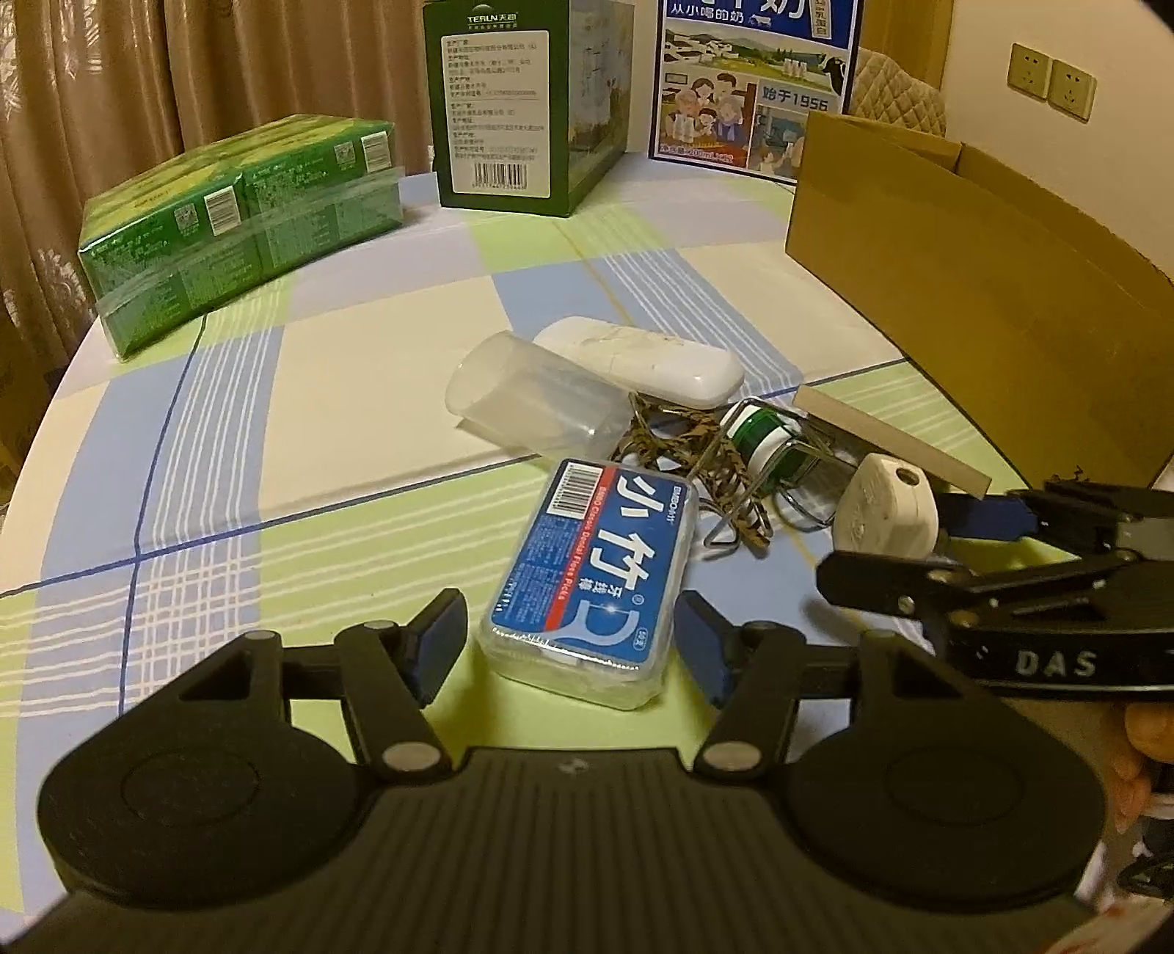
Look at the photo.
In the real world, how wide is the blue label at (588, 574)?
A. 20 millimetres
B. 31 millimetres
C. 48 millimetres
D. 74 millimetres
C

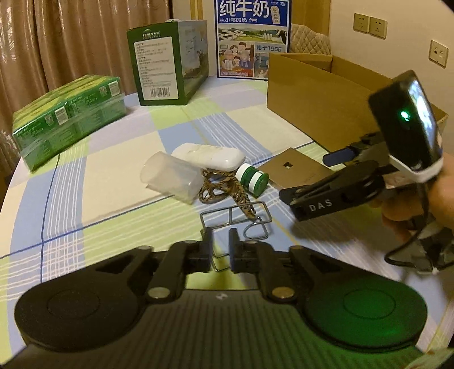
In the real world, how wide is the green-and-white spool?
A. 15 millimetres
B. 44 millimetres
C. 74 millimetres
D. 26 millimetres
D

